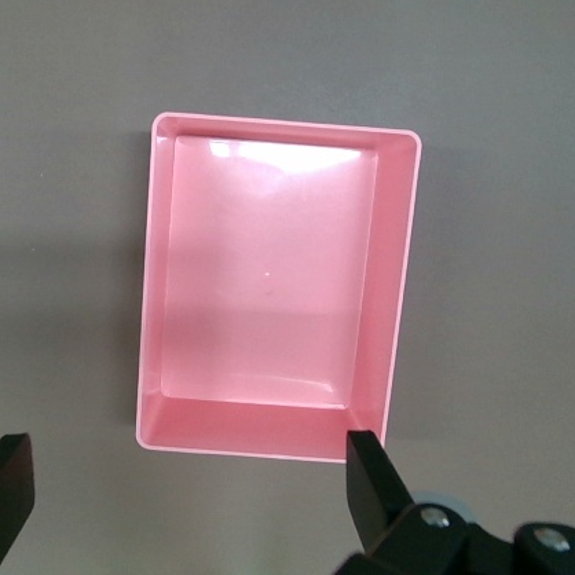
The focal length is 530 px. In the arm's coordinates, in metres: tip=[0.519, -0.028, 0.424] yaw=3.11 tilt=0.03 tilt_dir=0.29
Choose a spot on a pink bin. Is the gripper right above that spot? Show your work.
Pink bin: pixel (281, 218)
Where the gripper would land: (223, 252)
Gap right in the picture: about 0.064 m
Gap up in the picture: about 0.037 m
Picture right, in the arm's axes = (cos(yaw), sin(yaw)) = (cos(3.11), sin(3.11)) = (-1.000, 0.032)
Picture up, in the arm's axes = (-sin(yaw), cos(yaw)) = (-0.032, -1.000)
Move = gap right * picture right + gap up * picture up = 0.064 * (-1.000, 0.032) + 0.037 * (-0.032, -1.000) = (-0.065, -0.035) m
Goal = tip + move = (0.519, -0.028) + (-0.065, -0.035) = (0.454, -0.063) m
Length of the move = sqrt((-0.065)^2 + (-0.035)^2) = 0.074 m
Lined up (within 0.02 m)? 0.074 >= 0.02, so no
